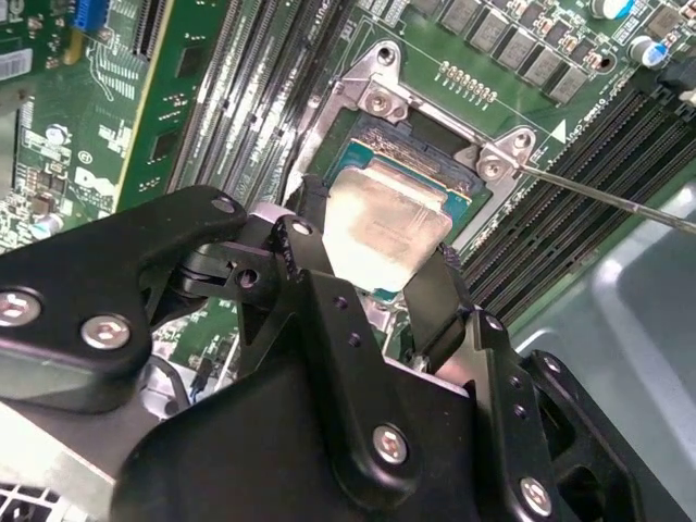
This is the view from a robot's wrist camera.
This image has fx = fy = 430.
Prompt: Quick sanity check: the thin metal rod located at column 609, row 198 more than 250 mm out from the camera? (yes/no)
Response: no

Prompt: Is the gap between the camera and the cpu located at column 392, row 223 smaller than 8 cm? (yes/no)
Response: no

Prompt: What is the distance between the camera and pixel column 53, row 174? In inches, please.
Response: The camera is 6.7 in from pixel column 53, row 174.

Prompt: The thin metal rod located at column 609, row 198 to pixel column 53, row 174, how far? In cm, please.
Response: That's roughly 19.6 cm.

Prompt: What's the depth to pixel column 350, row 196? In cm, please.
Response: That's 13.6 cm.

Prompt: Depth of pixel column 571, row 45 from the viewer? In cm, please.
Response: Somewhere near 13.1 cm.

